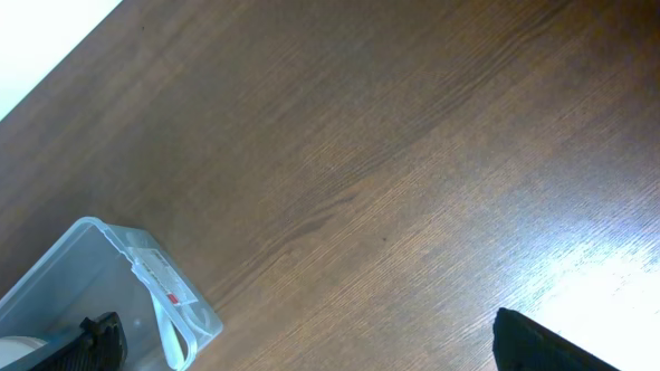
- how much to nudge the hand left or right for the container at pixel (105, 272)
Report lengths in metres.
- left 0.251 m
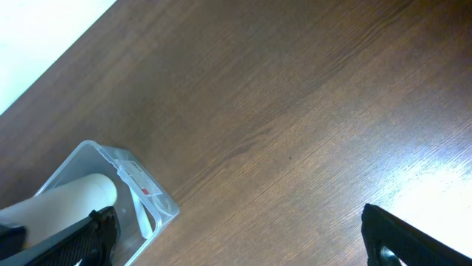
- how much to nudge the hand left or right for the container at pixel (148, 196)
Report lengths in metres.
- left 0.130 m
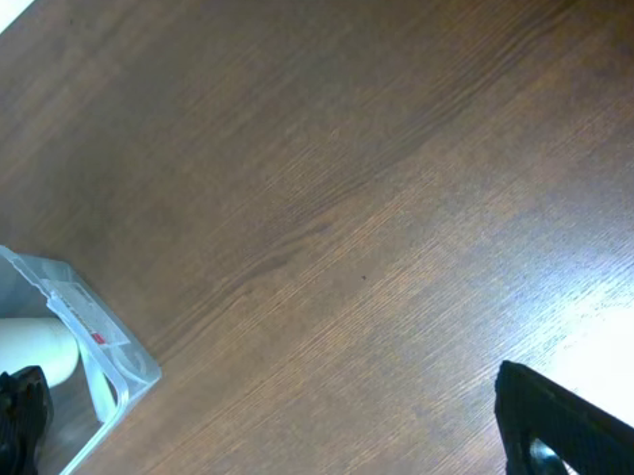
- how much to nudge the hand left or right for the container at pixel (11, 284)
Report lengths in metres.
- left 0.245 m
